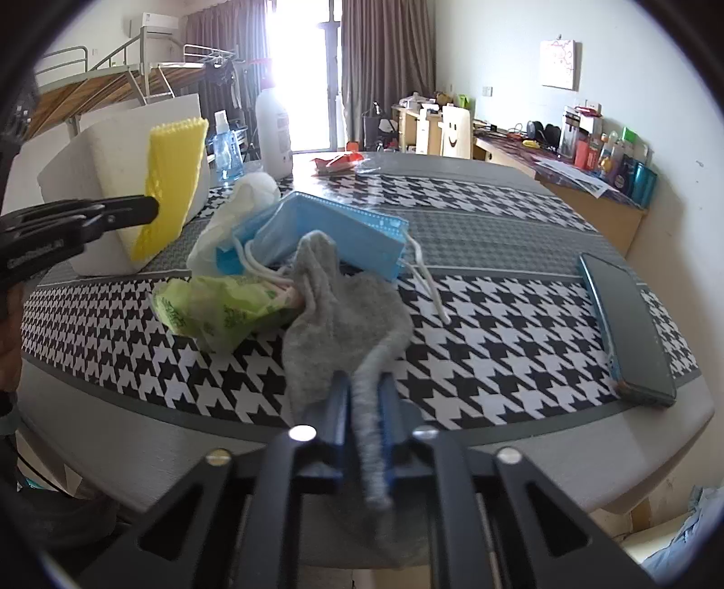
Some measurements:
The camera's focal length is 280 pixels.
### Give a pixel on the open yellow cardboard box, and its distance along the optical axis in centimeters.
I can't answer that: there isn't an open yellow cardboard box in the photo.

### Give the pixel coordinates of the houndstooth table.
[497, 317]

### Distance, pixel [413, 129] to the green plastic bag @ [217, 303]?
Estimated: 269.5 centimeters.

